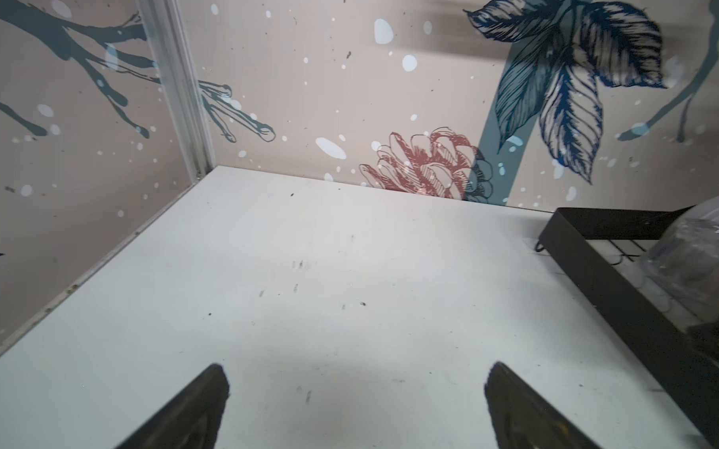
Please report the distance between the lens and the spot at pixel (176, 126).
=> 19.4 in
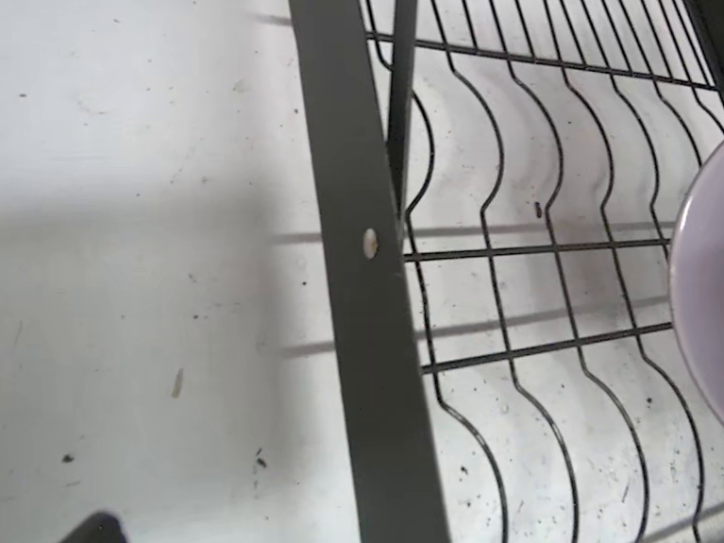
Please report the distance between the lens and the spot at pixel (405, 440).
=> 6.7 in
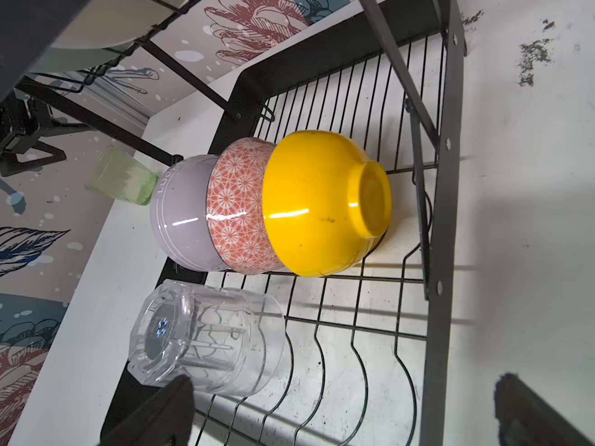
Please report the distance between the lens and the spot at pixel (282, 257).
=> 8.6 in
